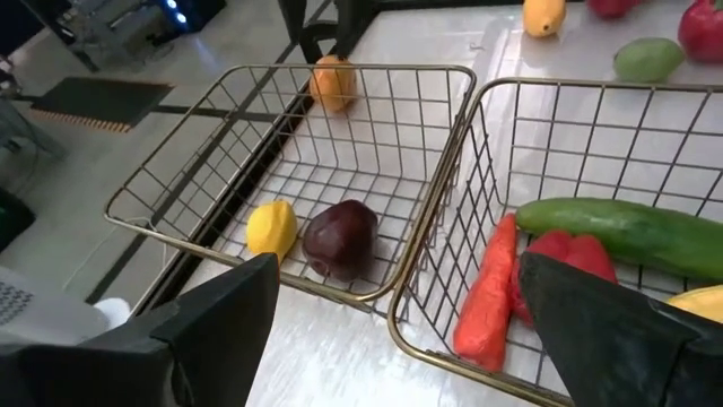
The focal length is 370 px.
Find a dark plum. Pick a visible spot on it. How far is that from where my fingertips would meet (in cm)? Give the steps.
Where the fingertips would meet: pixel (398, 271), depth ≈ 11.0 cm
Dark plum: pixel (342, 235), depth ≈ 32.1 cm
Ahead = object depth − fingertip depth = 32.1 − 11.0 = 21.1 cm
Right of the fingertips ≈ -2.9 cm
Down from the fingertips ≈ 0.6 cm
Distance = √(ahead² + right² + down²) = √(21.1² + (-2.9)² + 0.6²) = 21.3 cm
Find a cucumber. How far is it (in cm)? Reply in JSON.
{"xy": [633, 231], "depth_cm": 27.5}
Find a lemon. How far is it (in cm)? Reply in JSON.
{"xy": [271, 226], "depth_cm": 36.3}
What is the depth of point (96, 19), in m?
2.83
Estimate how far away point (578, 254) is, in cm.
25.9
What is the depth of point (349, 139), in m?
0.49
